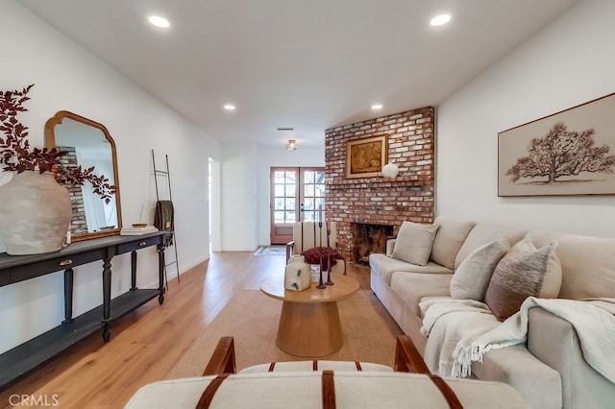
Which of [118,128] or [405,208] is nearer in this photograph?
[118,128]

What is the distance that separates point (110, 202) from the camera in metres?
2.70

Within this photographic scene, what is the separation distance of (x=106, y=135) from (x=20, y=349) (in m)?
1.84

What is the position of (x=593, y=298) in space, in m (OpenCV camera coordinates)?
(1.36, 0.45, 1.32)

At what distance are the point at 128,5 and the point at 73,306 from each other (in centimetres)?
236

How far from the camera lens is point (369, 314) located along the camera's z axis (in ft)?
9.14

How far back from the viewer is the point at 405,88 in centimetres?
324

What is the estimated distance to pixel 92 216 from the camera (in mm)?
2479

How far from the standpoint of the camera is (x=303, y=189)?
7.05 meters

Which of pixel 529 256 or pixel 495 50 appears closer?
pixel 529 256

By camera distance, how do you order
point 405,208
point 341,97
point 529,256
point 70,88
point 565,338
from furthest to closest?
point 405,208, point 341,97, point 70,88, point 529,256, point 565,338

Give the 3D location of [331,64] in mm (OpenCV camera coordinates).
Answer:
(225, -1339, 2645)

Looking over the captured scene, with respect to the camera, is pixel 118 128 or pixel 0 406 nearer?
pixel 0 406

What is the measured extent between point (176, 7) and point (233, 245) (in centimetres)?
490

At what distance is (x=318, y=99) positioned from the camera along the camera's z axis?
3516mm

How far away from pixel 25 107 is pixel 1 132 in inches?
10.3

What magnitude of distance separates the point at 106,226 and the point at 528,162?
380cm

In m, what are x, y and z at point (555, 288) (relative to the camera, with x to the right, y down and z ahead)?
(1.24, 0.42, 1.38)

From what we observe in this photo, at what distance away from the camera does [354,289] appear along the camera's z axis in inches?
84.0

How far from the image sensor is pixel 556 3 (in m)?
1.85

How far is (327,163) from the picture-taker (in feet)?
16.7

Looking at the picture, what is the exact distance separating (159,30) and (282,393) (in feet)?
8.46

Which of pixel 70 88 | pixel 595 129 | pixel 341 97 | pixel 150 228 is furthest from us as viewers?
pixel 341 97
